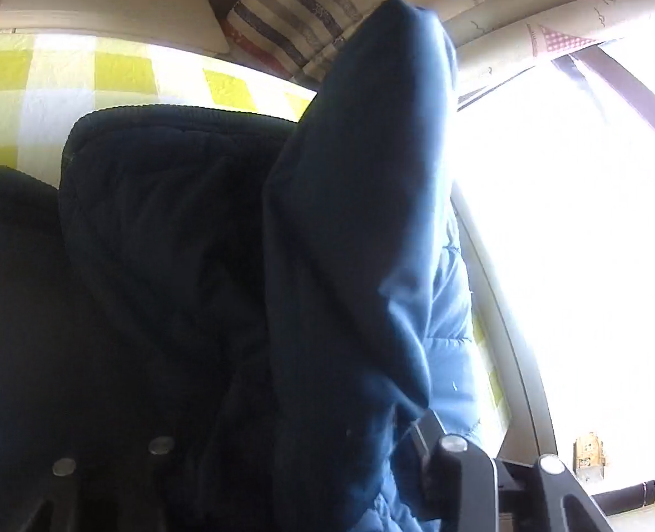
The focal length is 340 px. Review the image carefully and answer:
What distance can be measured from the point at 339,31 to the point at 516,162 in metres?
0.580

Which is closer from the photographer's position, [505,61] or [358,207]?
[358,207]

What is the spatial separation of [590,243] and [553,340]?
264 millimetres

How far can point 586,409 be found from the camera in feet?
1.927

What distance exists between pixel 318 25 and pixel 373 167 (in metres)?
0.847

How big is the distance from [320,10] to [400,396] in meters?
0.878

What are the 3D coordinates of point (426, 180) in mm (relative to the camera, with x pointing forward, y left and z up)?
(69, -21, 18)

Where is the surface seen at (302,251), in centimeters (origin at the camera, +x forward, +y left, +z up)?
(7.7, 0.5, 0.3)

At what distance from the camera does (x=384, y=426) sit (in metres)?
0.069

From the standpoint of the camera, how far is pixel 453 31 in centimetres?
44.8

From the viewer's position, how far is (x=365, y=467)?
6.8 cm

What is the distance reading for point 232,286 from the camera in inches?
3.87

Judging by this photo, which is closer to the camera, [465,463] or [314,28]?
[465,463]

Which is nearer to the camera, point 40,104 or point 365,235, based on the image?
point 365,235

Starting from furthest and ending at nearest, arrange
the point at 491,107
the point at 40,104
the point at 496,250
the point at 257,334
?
the point at 491,107 → the point at 496,250 → the point at 40,104 → the point at 257,334

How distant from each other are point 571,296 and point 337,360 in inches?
33.91

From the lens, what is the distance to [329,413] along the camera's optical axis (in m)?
0.070

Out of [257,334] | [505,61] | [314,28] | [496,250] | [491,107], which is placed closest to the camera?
[257,334]

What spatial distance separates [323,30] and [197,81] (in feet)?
1.860

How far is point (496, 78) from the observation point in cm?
48.4

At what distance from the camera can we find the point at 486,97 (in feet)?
2.936

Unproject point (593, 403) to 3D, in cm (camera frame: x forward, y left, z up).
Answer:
(58.4, -63.5, -30.0)

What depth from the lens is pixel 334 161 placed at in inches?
2.82
